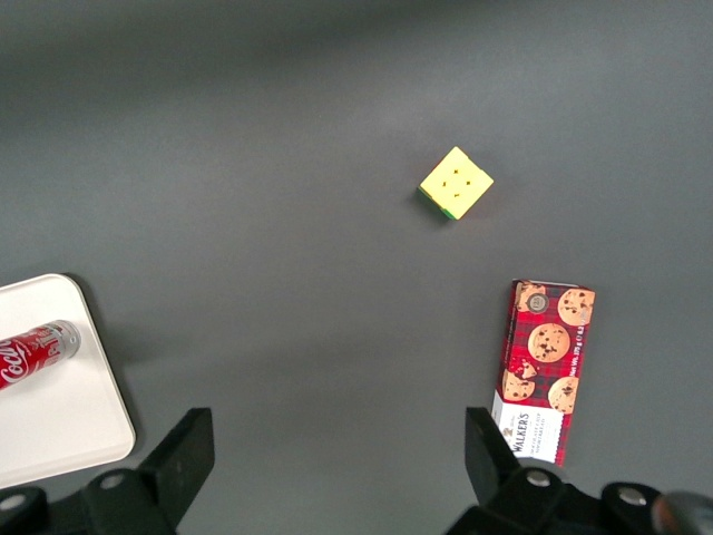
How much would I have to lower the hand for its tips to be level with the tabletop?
38.6 centimetres
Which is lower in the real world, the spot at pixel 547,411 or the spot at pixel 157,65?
the spot at pixel 157,65
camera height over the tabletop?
53.1 centimetres
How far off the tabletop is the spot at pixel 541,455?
4.0 centimetres
